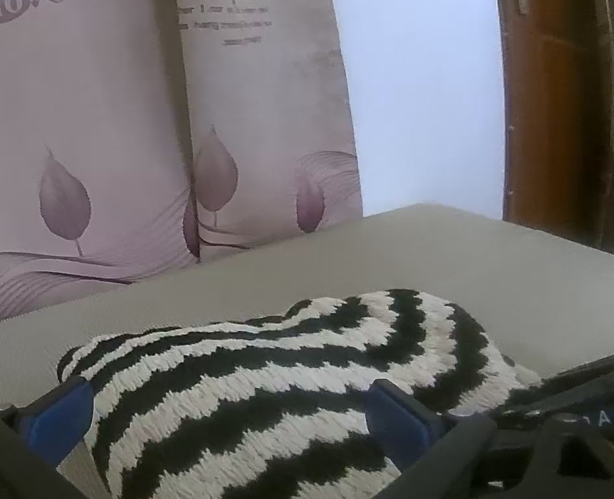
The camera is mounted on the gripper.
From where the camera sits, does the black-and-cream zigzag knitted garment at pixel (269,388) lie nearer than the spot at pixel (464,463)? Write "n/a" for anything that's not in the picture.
no
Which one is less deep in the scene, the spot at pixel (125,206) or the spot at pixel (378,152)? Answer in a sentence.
The spot at pixel (125,206) is closer to the camera.
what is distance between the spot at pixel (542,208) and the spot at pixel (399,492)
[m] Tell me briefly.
Roughly 1.097 m in a straight line.
